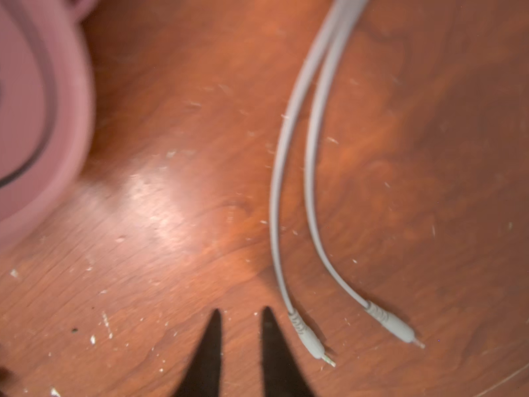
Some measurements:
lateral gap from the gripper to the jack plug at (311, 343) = 4.4 cm right
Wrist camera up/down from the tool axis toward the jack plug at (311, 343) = Down
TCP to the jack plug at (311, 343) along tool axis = 2.0 cm
